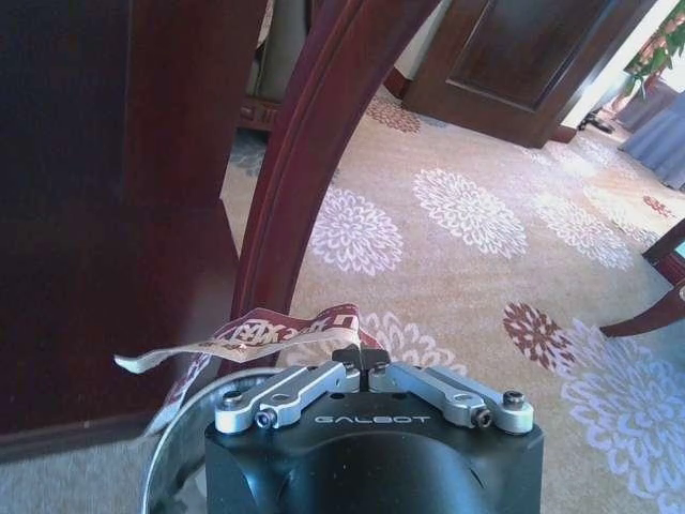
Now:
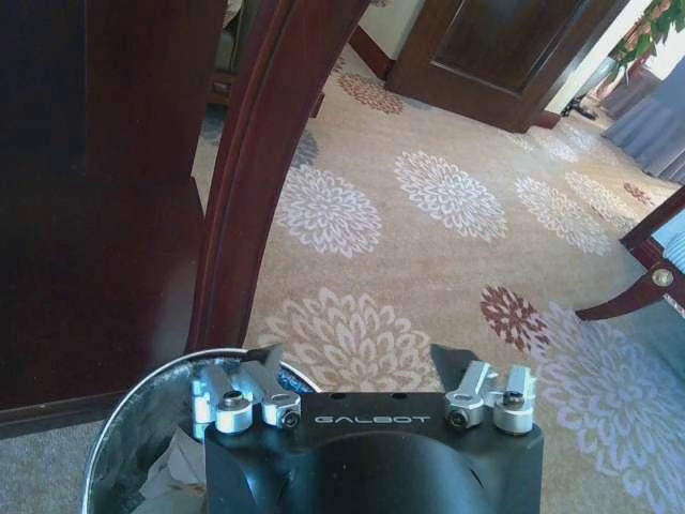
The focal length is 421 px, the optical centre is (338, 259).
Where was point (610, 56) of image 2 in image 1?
[626, 70]
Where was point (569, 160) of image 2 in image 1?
[587, 174]
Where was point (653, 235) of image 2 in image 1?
[677, 249]
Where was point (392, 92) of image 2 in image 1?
[408, 111]
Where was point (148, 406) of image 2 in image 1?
[192, 426]
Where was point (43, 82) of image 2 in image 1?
[87, 114]
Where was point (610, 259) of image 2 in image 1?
[633, 274]
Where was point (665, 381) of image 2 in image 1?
out of view
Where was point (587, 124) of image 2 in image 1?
[603, 138]
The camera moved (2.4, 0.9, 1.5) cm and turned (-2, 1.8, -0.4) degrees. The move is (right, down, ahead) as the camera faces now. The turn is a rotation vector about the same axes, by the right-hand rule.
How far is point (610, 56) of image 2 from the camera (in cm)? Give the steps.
Match in image 1: (626, 70)
Lens distortion: small
Without the rotation = (626, 70) rotated by (2, -1.8, 0.4) degrees = (613, 58)
Disparity in x = 613 − 610 = 3 px, too small to triangulate
Estimated depth ≈ 265.8 cm
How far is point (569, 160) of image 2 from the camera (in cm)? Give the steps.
Match in image 1: (587, 174)
Lens distortion: small
Without the rotation = (587, 174) rotated by (2, -1.8, 0.4) degrees = (572, 162)
Disparity in x = 572 − 569 = 3 px, too small to triangulate
Estimated depth ≈ 225.4 cm
